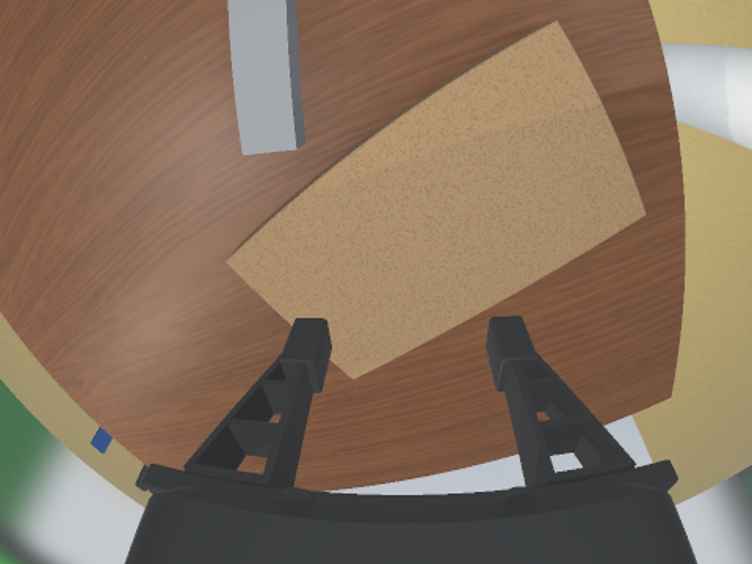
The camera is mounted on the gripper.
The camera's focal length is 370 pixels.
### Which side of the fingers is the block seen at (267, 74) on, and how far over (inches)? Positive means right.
-2.7

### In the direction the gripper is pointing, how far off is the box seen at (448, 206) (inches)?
3.5

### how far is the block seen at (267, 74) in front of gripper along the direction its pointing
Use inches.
3.8

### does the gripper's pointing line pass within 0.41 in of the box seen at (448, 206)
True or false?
false

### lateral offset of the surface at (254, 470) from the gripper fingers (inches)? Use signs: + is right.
-7.5

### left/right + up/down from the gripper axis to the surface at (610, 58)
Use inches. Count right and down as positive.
4.3, -3.6

